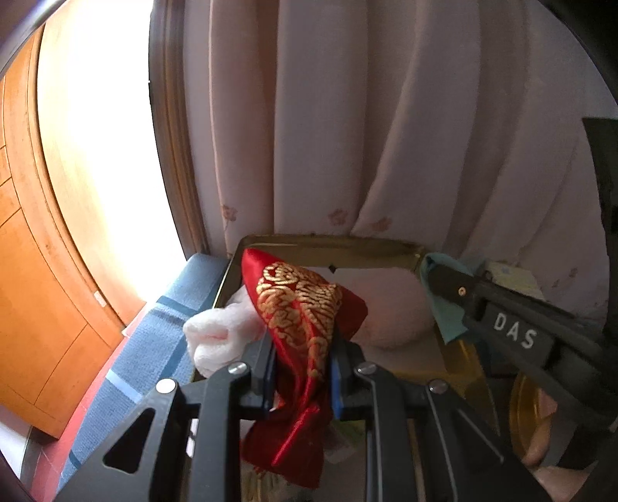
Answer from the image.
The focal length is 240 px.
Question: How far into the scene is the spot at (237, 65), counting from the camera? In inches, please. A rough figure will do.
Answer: 5 inches

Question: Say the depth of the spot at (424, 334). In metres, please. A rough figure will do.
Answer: 0.20 metres

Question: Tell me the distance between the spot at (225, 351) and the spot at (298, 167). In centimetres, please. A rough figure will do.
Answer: 15 centimetres

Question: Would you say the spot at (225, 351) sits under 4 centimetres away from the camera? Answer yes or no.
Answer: No

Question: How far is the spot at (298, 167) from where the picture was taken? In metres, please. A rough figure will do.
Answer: 0.18 metres

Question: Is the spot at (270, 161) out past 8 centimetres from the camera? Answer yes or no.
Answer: Yes

